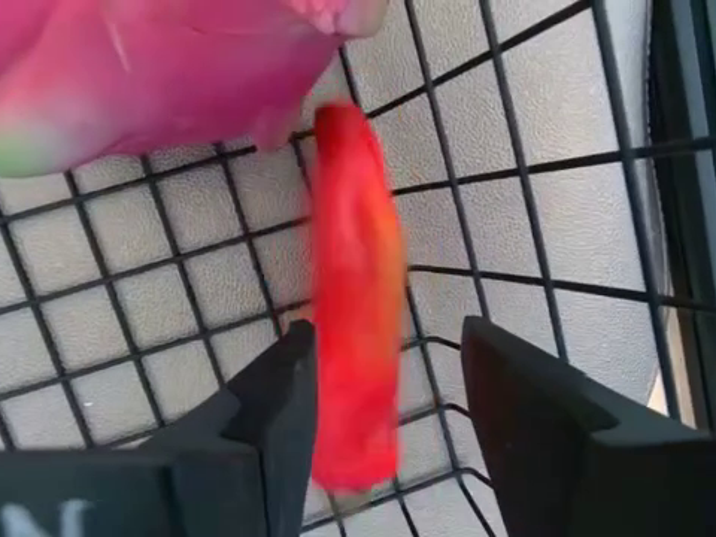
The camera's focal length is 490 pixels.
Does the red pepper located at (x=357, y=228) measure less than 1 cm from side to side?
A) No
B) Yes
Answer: A
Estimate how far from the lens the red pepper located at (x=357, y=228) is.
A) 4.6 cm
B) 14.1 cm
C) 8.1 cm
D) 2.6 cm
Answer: B
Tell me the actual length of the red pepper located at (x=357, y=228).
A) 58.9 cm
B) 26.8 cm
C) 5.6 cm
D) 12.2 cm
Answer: D
